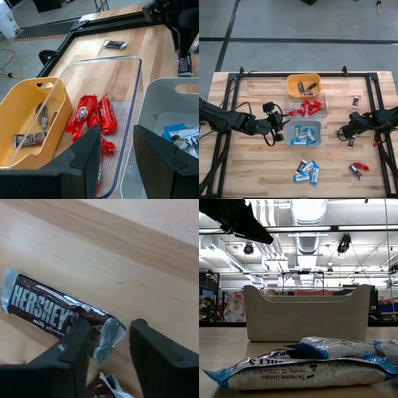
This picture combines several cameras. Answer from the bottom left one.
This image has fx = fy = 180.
To point right at the dark brown bar near (45, 306), I need to shift 0.039 m to the left and 0.016 m up.
Seen from the camera, the dark brown bar near (45, 306) lies at a depth of 0.099 m.
